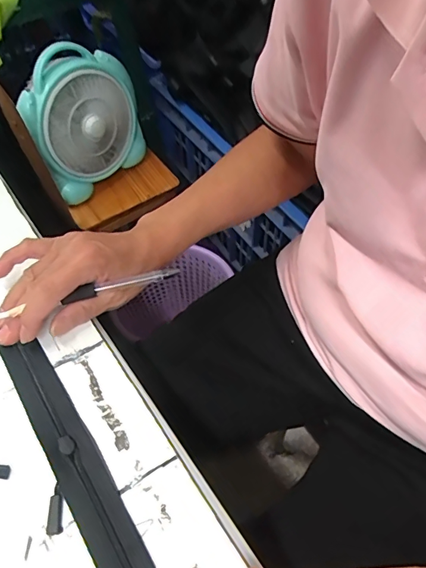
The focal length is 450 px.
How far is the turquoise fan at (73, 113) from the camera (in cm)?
82.6
